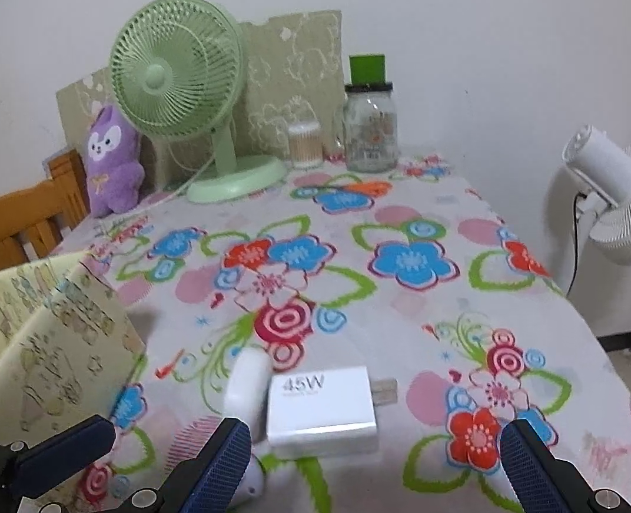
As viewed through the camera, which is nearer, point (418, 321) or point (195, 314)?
point (418, 321)

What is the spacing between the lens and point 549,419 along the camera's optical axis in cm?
16.3

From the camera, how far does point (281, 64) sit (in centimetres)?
59.5

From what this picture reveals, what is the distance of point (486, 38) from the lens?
54.0 centimetres

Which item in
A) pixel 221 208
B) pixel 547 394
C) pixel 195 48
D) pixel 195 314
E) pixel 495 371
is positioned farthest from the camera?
pixel 221 208

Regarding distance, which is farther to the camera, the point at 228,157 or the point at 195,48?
the point at 228,157

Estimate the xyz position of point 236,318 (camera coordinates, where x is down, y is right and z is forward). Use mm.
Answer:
(48, -65, 288)

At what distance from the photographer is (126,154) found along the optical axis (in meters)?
0.59

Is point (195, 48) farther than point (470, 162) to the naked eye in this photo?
No

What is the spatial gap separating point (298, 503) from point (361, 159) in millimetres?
481

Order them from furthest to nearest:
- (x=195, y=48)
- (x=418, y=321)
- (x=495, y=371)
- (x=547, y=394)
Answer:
(x=195, y=48) → (x=418, y=321) → (x=495, y=371) → (x=547, y=394)

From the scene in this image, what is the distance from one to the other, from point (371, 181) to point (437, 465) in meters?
0.42

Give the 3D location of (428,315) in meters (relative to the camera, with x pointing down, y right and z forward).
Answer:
(0.043, 0.084, 0.258)

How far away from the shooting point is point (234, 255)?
1.245 feet

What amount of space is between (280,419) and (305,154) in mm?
505

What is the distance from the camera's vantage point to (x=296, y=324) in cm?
27.1

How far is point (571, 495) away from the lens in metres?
0.05

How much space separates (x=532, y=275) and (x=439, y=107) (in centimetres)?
45.5

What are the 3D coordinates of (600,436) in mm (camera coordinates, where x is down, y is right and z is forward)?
(99, 164, 143)

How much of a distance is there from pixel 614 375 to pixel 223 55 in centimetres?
51.4

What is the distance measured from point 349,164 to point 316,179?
0.06 metres

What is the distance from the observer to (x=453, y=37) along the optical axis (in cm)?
54.9

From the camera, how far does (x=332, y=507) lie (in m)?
0.15
